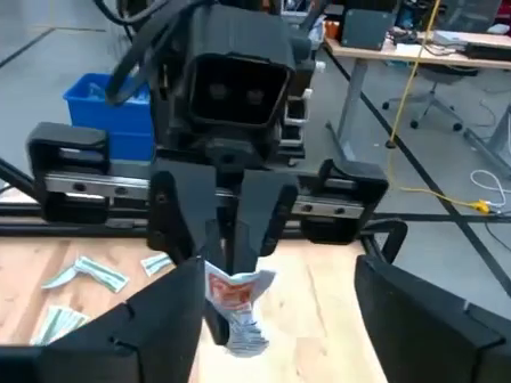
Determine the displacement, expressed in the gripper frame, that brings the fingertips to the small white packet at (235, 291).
14 mm left / 25 mm down / 28 mm forward
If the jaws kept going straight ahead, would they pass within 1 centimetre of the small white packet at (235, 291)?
No
